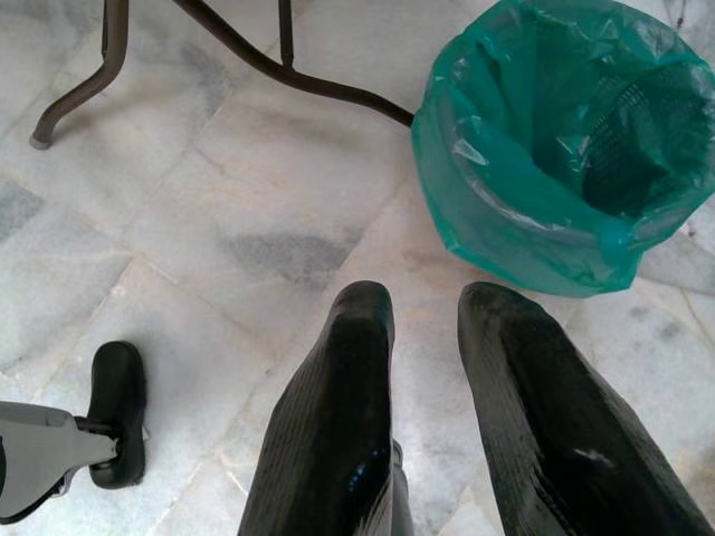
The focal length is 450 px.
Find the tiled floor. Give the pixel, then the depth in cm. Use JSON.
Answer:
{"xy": [223, 225], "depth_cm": 68.5}

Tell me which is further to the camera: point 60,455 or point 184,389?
point 184,389

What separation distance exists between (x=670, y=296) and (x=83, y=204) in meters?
0.896

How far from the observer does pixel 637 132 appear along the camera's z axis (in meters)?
0.499

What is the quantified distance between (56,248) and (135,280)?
0.137 meters

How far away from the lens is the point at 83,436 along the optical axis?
0.498m

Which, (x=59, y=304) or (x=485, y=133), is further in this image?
(x=59, y=304)

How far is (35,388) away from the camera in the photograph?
0.642 m

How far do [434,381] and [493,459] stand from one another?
1.876 feet

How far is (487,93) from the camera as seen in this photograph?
17.62 inches

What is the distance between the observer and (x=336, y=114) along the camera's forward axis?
718 millimetres

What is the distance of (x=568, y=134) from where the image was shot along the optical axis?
0.560 metres

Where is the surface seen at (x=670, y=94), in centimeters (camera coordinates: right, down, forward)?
(31.7, -17.4, 45.8)

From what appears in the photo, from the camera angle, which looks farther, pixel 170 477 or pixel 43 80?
pixel 43 80

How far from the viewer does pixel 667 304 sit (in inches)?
25.90

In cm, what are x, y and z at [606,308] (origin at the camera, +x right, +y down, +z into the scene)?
(36.0, 6.4, 65.7)

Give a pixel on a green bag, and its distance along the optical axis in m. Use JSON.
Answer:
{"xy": [563, 144], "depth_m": 0.574}

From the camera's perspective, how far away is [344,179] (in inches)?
27.43

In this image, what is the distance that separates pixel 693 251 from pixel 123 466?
2.808ft
